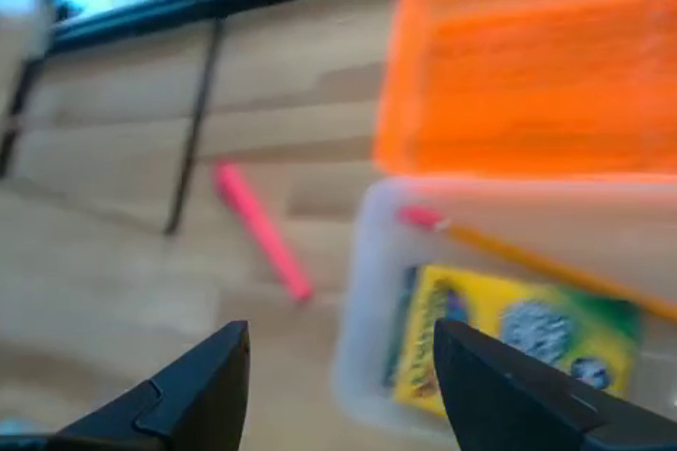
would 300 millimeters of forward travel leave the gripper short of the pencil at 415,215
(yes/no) No.
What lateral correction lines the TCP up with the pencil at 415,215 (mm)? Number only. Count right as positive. 57
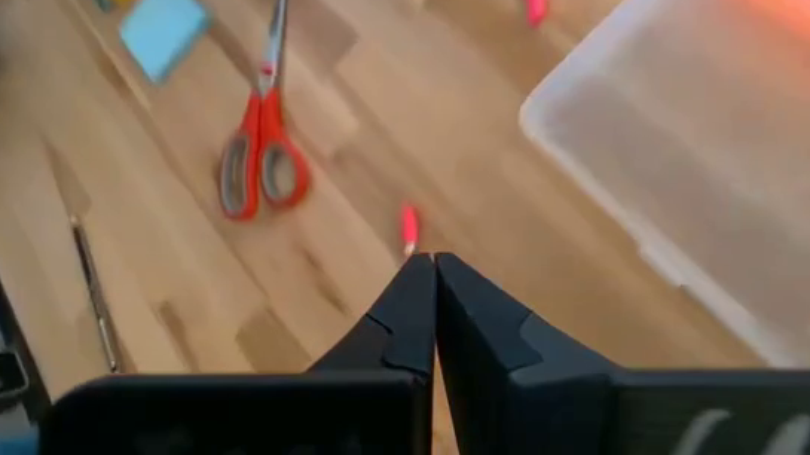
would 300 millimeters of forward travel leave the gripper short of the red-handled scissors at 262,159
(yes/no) No.
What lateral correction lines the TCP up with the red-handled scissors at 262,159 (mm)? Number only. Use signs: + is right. -109
